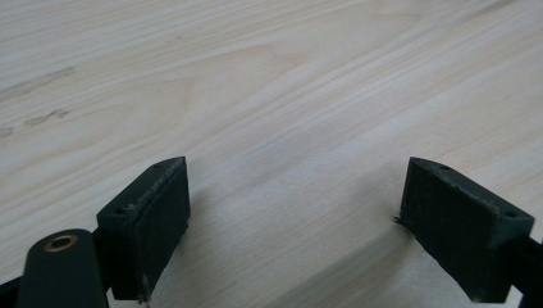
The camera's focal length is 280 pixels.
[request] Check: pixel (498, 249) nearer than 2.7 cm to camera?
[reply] No
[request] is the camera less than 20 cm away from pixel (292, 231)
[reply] Yes
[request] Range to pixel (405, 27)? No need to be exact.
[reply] 18 cm.
